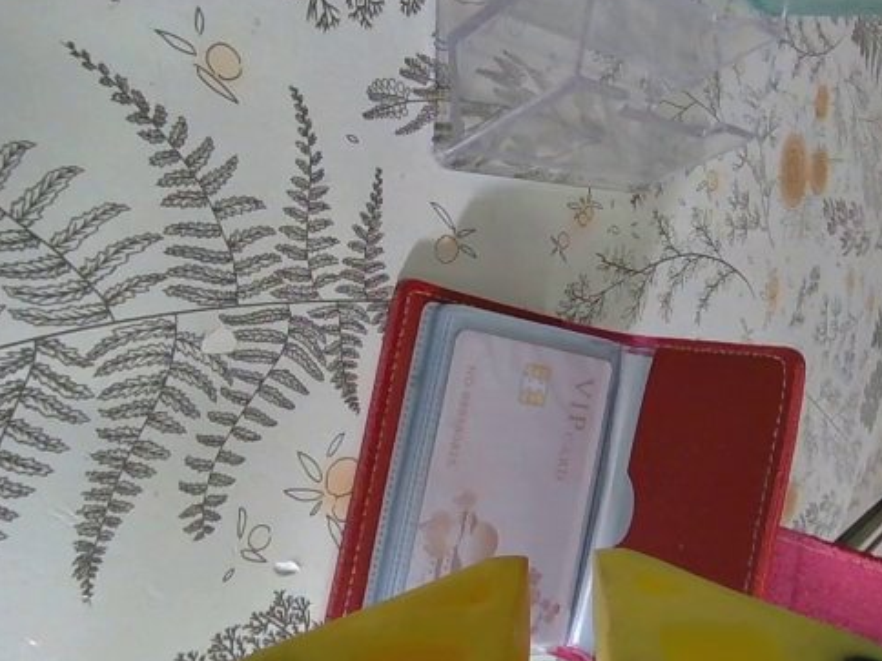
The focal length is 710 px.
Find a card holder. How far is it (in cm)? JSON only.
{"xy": [686, 467], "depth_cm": 18.7}
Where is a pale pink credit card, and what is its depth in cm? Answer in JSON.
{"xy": [525, 406], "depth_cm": 19.5}
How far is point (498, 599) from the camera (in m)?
0.077
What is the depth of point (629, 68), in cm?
25.5
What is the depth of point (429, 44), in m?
0.186
